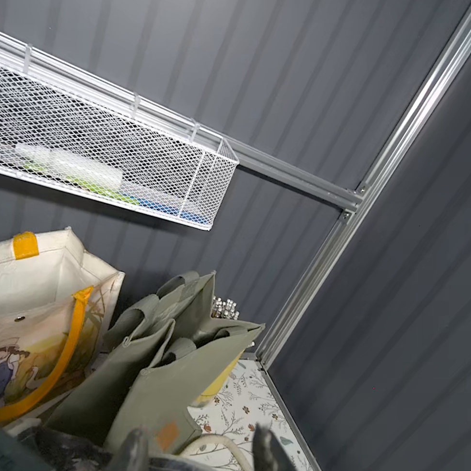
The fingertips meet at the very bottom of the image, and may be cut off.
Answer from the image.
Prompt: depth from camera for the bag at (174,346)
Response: About 38.7 cm.

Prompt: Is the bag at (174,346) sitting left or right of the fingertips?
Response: Left.

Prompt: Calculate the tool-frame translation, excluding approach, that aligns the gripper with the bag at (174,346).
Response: 3.8 cm to the left / 17.1 cm down.

